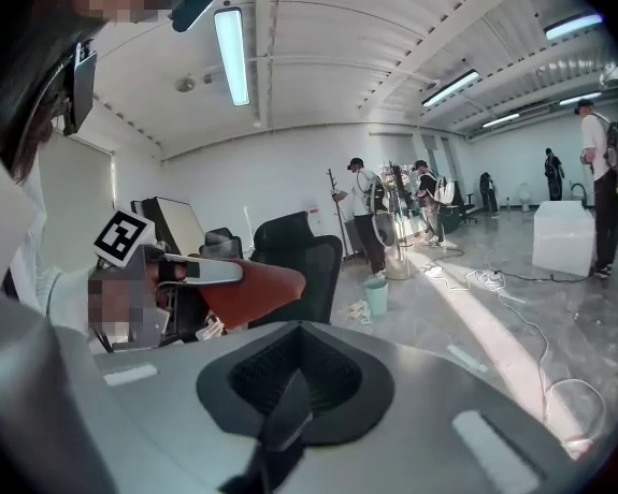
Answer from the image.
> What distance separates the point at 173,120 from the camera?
It's roughly 1.57 m from the lens.
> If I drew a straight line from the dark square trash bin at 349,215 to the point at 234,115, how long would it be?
The camera can't see the dark square trash bin from here.
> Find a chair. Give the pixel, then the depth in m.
297,264, 0.72 m
